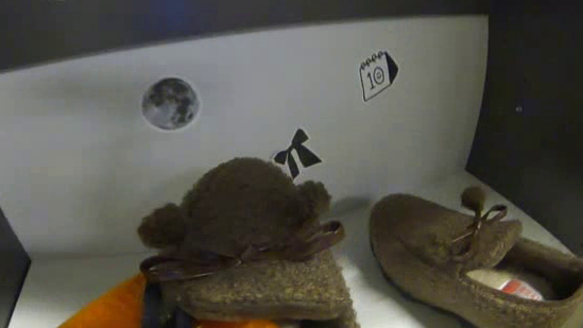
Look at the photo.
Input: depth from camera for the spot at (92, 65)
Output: The spot at (92, 65) sits about 17.6 cm away.
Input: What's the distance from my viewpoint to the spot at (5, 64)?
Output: Looks like 14.9 cm.
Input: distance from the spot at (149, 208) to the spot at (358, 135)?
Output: Approximately 18.7 cm.
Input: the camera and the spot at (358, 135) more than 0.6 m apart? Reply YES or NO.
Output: NO
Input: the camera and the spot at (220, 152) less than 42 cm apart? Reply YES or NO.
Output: YES
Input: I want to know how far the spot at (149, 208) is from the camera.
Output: About 25.3 cm from the camera.
